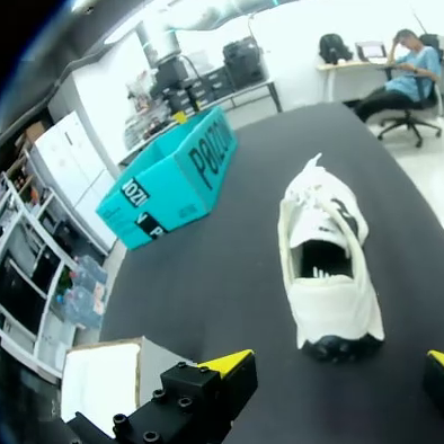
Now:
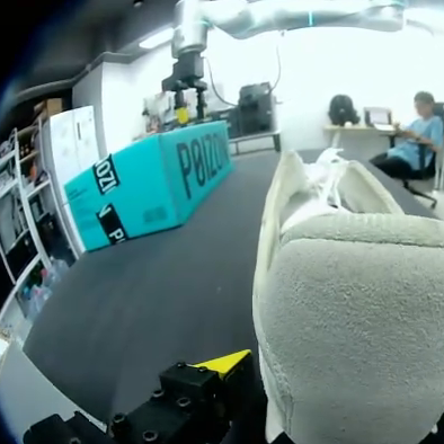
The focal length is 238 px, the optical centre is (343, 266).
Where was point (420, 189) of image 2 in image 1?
[424, 118]
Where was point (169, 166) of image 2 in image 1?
[188, 173]
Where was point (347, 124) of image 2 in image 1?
[341, 61]
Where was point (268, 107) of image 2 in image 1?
[256, 59]
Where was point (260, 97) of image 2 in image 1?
[246, 52]
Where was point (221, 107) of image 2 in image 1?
[207, 70]
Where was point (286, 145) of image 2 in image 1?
[283, 92]
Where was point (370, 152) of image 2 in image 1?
[367, 86]
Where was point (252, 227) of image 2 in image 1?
[267, 207]
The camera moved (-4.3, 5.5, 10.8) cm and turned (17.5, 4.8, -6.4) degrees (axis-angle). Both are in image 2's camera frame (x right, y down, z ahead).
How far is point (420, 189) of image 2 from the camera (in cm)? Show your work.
Match in image 1: (424, 118)
Lens distortion: too large to triangulate
Estimated depth ≈ 271.6 cm
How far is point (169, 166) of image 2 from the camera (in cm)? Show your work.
Match in image 1: (188, 173)
Lens distortion: too large to triangulate
Estimated depth ≈ 27.0 cm
